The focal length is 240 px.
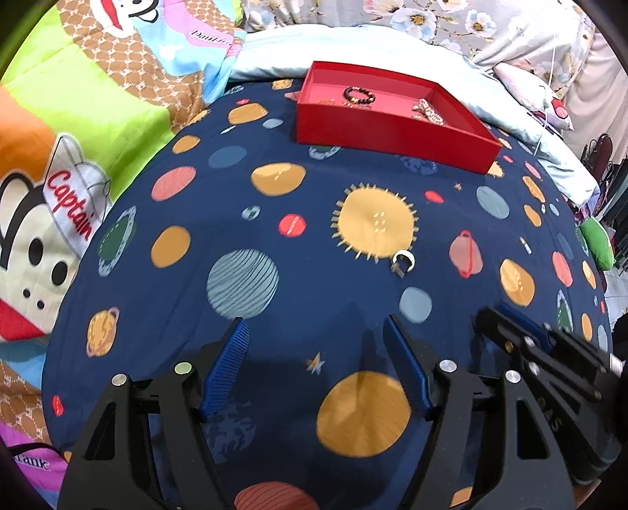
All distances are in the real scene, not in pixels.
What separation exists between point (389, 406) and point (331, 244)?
0.115 m

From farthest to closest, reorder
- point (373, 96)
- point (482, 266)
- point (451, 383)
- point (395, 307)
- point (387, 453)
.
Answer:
point (373, 96) > point (482, 266) > point (395, 307) > point (387, 453) > point (451, 383)

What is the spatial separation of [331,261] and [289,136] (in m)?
0.166

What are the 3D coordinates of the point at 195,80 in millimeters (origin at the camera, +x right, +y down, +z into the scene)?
(-200, -292, 289)

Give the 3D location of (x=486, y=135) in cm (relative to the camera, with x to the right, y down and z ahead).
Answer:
(22.2, -15.4, 22.5)

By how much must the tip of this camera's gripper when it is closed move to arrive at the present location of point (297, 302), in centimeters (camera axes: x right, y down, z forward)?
(-1.0, -0.5, 1.6)

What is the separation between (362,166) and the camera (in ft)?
0.732

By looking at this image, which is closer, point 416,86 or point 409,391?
point 409,391

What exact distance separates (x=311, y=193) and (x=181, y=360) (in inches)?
6.26

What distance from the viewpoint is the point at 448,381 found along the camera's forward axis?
0.064m

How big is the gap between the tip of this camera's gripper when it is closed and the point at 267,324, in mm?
30

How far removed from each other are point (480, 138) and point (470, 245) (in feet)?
0.430

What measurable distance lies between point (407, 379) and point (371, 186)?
0.551ft

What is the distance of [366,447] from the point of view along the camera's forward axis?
0.100 meters

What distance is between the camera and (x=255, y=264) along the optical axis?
0.159 meters

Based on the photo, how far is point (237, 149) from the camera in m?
0.232

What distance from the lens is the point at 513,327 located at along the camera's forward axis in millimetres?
103

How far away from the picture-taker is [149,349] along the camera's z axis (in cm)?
12.0

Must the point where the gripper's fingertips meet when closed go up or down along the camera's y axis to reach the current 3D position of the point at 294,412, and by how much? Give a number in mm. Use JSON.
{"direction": "down", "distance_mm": 51}

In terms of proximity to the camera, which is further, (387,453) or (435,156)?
(435,156)

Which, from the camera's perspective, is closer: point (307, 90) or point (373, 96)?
point (307, 90)

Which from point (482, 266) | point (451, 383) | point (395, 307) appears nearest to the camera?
point (451, 383)

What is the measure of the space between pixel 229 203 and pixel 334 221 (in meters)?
0.088

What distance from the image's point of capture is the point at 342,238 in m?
0.174

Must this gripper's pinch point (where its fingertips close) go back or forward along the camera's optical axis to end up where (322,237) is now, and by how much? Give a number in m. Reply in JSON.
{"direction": "forward", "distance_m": 0.043}

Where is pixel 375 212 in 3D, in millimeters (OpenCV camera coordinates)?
(48, -33, 185)

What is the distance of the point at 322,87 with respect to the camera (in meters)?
0.347
